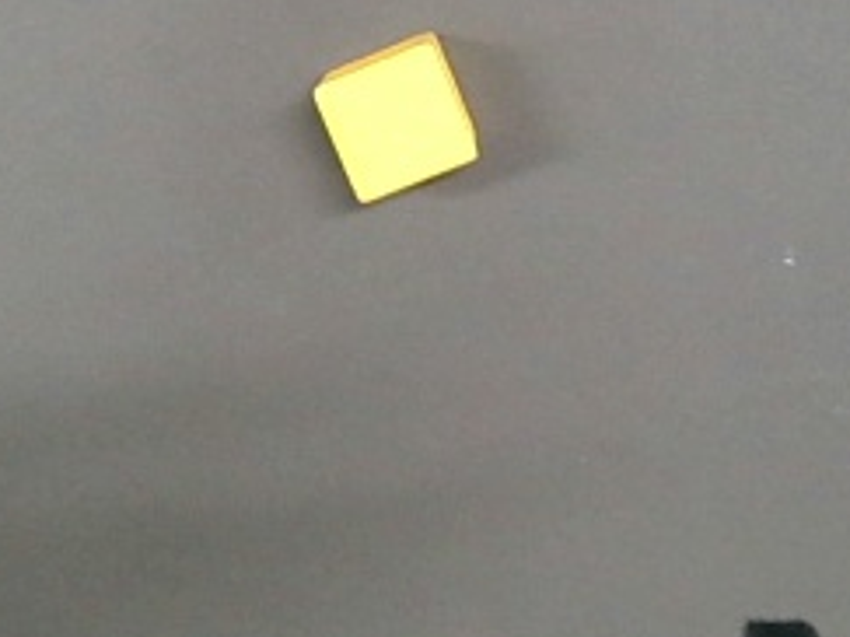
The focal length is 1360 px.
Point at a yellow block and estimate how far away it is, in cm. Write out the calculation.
Pixel: (393, 113)
Opposite edges: (370, 54), (422, 180)
Size in the image = √((422 − 370)² + (180 − 54)²) = 136 px
Physical size ≈ 5.3 cm
Distance from the camera = focal length × physical size / size in the image = 1360 × 5.3 / 136 = 53.0 cm
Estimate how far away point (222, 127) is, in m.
0.585
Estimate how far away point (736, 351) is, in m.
0.596
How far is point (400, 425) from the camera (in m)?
0.608
